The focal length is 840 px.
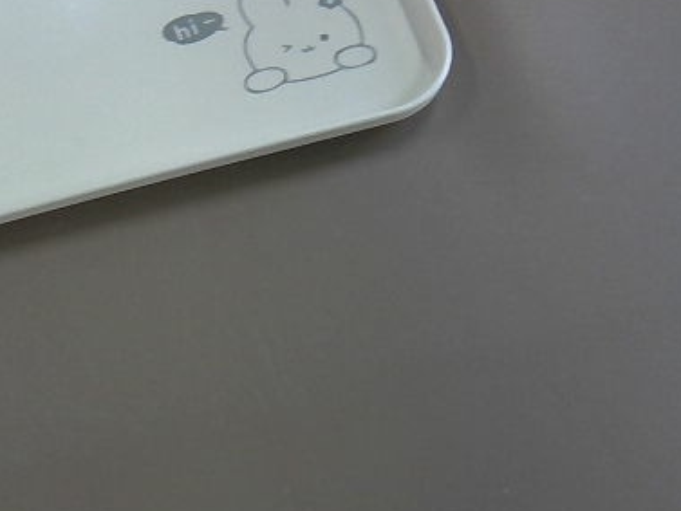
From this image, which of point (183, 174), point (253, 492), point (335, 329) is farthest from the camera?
point (183, 174)

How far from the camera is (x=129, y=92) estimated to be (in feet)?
1.219

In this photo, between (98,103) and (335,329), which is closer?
(335,329)

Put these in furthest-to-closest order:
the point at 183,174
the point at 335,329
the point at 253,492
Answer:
the point at 183,174, the point at 335,329, the point at 253,492

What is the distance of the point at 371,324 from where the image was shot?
0.329 m

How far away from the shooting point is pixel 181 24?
1.271 feet

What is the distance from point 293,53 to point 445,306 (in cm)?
13.6

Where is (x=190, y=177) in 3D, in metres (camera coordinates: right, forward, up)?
(-0.064, 0.357, 0.033)

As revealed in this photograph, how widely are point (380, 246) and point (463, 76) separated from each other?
90mm

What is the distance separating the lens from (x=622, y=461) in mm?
306

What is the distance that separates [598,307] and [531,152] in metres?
0.073

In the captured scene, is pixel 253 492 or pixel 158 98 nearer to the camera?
pixel 253 492

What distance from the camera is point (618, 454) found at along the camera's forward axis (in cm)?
30.7

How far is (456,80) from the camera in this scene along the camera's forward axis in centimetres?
37.6

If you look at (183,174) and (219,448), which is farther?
(183,174)

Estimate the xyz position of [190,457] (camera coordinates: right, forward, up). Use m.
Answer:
(-0.056, 0.306, -0.075)

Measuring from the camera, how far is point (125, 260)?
13.38 inches

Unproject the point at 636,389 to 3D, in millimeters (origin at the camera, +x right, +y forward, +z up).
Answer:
(110, 317, -50)

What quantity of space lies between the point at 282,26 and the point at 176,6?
0.051 m

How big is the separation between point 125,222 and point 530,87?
0.600 feet

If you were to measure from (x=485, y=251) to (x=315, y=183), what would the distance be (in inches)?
2.97

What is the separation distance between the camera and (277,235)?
34.5 cm

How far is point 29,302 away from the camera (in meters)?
0.332
